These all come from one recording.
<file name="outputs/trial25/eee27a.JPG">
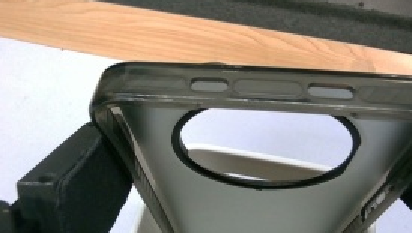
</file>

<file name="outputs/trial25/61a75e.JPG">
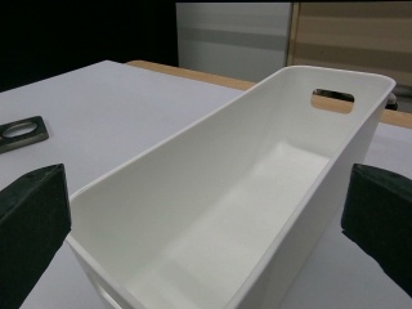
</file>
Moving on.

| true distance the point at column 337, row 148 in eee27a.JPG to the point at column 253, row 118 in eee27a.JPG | 0.07 metres |
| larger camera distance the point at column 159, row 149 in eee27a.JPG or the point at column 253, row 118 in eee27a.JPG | the point at column 253, row 118 in eee27a.JPG |
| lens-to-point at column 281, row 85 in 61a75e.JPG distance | 0.30 metres |
